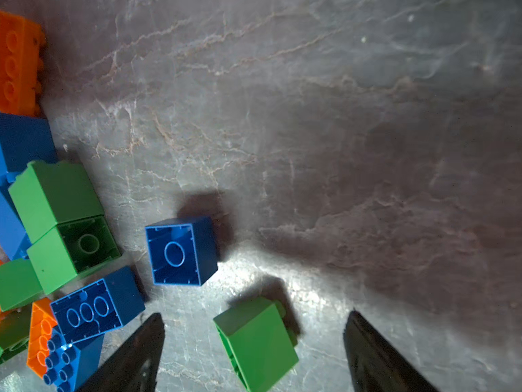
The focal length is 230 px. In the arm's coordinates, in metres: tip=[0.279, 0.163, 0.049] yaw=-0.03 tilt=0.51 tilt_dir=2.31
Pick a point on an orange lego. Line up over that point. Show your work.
Orange lego: pixel (19, 34)
Going straight down, the gripper lands at: (273, 284)
Error right in the picture ≈ -0.177 m
Error up in the picture ≈ 0.148 m
Picture right, in the arm's axes = (cos(yaw), sin(yaw)) = (cos(-0.03), sin(-0.03)) = (1.000, -0.030)
Picture up, in the arm's axes = (-sin(yaw), cos(yaw)) = (0.030, 1.000)
Move = error right × picture right + error up × picture up = -0.177 × (1.000, -0.030) + 0.148 × (0.030, 1.000) = (-0.173, 0.153) m
Goal = tip + move = (0.279, 0.163) + (-0.173, 0.153) = (0.106, 0.316) m
Distance to move = √((-0.173)² + 0.153²) = 0.231 m
Lined up before the move (within 0.02 m)? 0.231 ≥ 0.02, so no
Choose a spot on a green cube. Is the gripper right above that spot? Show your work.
Green cube: pixel (53, 194)
Going straight down, the gripper lands at: (273, 284)
Error right in the picture ≈ -0.136 m
Error up in the picture ≈ 0.047 m
Picture right, in the arm's axes = (cos(yaw), sin(yaw)) = (cos(-0.03), sin(-0.03)) = (1.000, -0.030)
Picture up, in the arm's axes = (-sin(yaw), cos(yaw)) = (0.030, 1.000)
Move = error right × picture right + error up × picture up = -0.136 × (1.000, -0.030) + 0.047 × (0.030, 1.000) = (-0.135, 0.051) m
Goal = tip + move = (0.279, 0.163) + (-0.135, 0.051) = (0.144, 0.214) m
Distance to move = √((-0.135)² + 0.051²) = 0.144 m
Lined up (within 0.02 m)? 0.144 ≥ 0.02, so no
